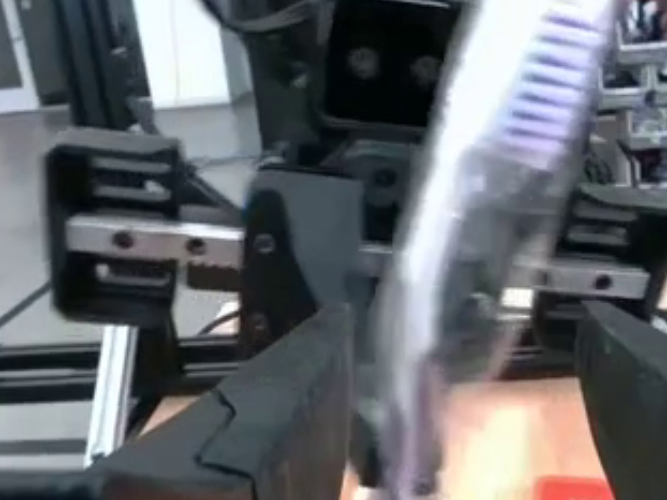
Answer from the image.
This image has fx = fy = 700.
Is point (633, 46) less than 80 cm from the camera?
No.
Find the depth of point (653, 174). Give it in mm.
2045 mm.
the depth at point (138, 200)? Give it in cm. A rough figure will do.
20 cm.
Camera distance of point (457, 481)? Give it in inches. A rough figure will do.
18 in.
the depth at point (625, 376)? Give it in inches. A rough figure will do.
3 in.
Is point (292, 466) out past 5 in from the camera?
No.
